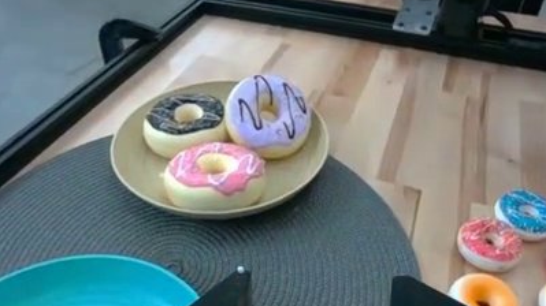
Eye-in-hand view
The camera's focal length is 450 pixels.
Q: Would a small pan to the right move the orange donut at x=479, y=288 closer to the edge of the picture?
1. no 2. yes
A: 1.
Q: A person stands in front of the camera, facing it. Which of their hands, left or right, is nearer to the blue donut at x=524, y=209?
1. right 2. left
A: 2.
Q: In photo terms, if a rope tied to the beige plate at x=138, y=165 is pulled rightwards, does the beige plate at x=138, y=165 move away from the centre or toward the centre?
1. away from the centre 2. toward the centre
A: 2.
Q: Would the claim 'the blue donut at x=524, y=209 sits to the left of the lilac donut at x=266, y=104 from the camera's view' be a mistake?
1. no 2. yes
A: 2.
